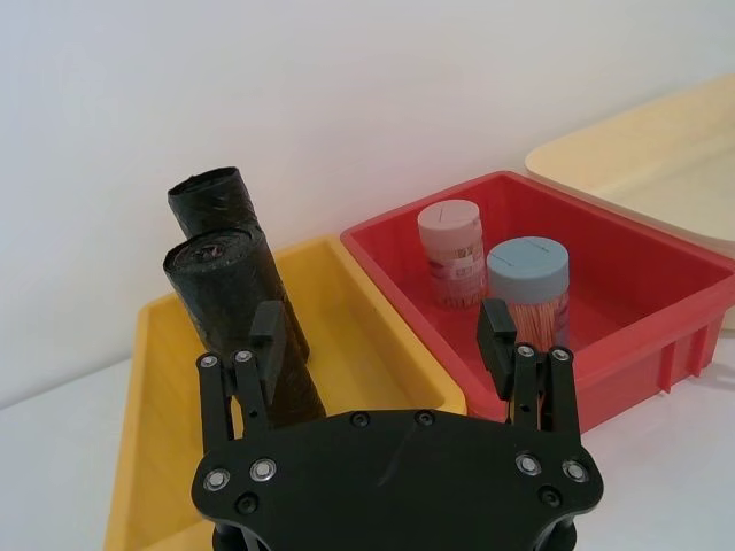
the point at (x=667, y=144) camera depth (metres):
0.556
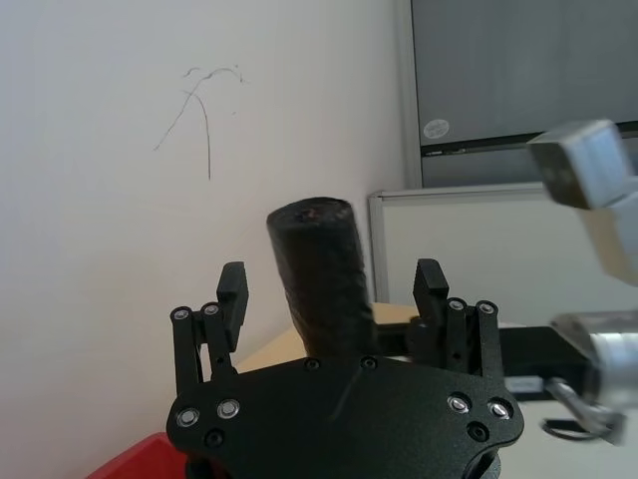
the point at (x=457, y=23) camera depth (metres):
0.990
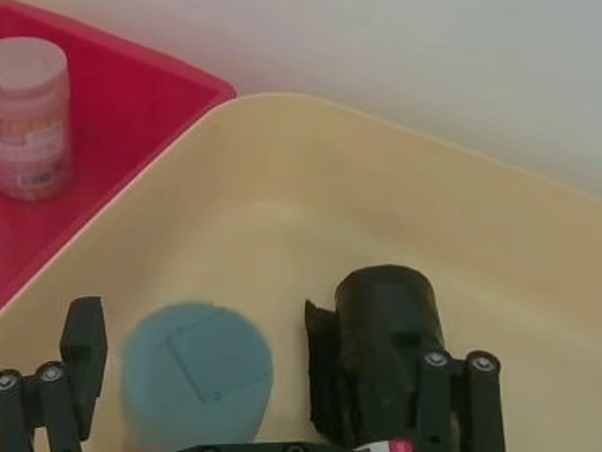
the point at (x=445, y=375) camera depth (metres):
0.156
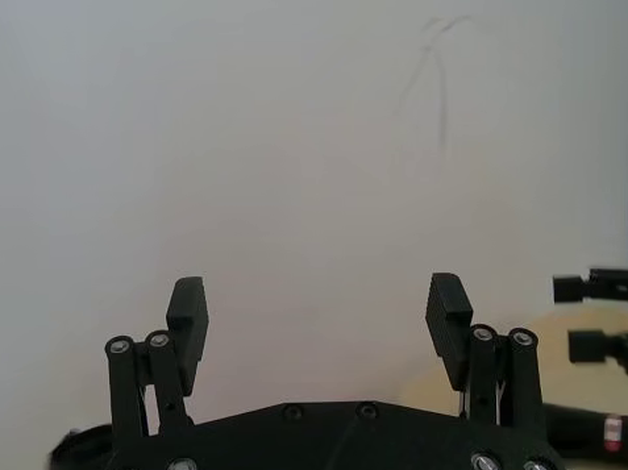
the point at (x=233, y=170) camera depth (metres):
0.435
